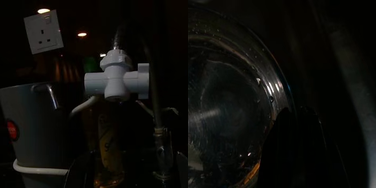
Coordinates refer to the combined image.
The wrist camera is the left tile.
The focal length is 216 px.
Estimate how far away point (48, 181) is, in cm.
43.7
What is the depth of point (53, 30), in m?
0.497
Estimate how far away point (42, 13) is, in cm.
49.4
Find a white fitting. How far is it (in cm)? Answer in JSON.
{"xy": [117, 83], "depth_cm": 26.5}
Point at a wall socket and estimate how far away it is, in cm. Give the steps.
Position in the image: (44, 30)
Endpoints: (39, 14), (48, 50)
Apparent size = √((48 - 39)² + (50 - 14)²) = 37 px
True size ≈ 8.2 cm
Distance = focal length × true size / apparent size = 216 × 8.2 / 37 = 47.9 cm
